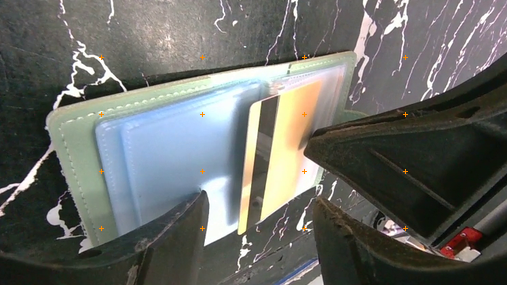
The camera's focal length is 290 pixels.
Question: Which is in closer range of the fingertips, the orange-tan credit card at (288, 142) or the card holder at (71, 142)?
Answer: orange-tan credit card

